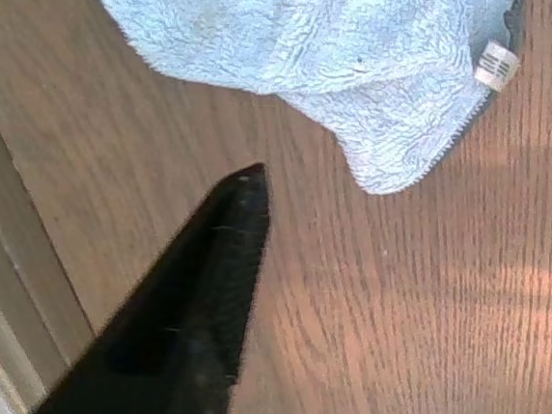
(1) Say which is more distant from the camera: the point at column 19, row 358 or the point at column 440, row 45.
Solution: point at column 19, row 358
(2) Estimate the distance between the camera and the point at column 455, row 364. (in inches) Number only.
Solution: 16.8
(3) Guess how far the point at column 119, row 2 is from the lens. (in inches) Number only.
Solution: 11.4
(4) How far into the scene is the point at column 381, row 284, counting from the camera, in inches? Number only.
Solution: 15.8
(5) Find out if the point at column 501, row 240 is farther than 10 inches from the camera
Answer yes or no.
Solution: yes
